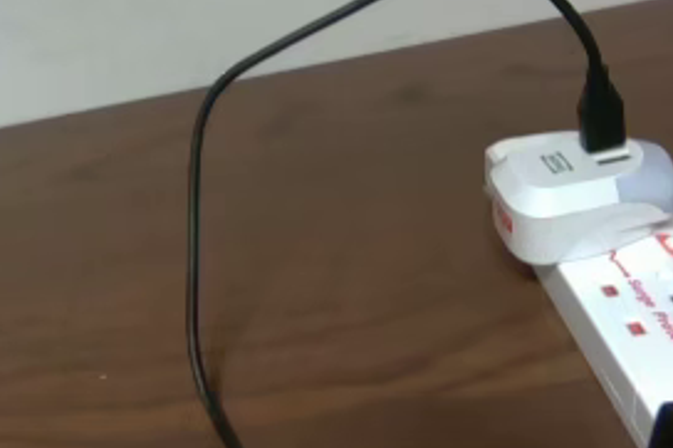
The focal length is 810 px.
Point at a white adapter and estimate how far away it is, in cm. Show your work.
Position in the image: (580, 201)
Endpoints: (574, 133), (594, 253)
Size in pixels = √((594 - 574)² + (253 - 133)²) = 122 px
True size ≈ 5.1 cm
Depth = focal length × true size / size in pixels = 810 × 5.1 / 122 = 33.9 cm
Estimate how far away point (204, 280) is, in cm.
40.7
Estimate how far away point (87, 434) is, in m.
0.336
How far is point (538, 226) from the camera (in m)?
0.322
